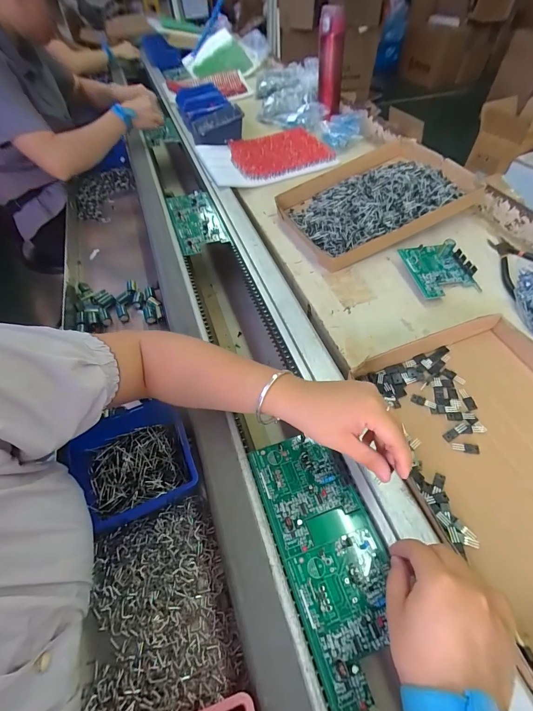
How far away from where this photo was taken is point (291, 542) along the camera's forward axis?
317 mm

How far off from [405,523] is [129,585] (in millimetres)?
282

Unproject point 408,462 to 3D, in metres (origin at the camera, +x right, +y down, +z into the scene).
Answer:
(0.119, 0.090, 0.274)

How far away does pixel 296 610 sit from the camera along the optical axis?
28.6cm

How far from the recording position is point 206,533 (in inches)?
14.16

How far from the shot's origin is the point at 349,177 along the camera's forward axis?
0.70 meters

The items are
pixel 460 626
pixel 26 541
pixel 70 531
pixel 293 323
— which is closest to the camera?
pixel 460 626

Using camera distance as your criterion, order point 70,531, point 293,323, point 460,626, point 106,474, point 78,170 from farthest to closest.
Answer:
1. point 78,170
2. point 293,323
3. point 106,474
4. point 70,531
5. point 460,626

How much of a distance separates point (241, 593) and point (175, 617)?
0.09 meters

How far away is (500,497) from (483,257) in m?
0.41

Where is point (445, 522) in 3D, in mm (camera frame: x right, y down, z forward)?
(178, 166, 324)

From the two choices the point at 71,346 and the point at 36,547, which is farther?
the point at 71,346

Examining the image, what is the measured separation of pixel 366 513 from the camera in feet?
1.10

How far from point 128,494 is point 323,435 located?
23.9 cm

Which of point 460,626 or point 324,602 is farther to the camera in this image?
point 324,602

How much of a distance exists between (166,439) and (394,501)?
269 millimetres

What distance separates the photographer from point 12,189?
0.94 meters

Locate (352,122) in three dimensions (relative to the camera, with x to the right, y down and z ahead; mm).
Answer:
(243, -656, 920)

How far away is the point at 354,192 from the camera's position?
0.66 meters

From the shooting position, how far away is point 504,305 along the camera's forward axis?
0.51m

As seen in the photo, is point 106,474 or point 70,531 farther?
point 106,474

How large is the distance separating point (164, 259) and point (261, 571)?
1.680 ft

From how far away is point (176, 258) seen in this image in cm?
58.1
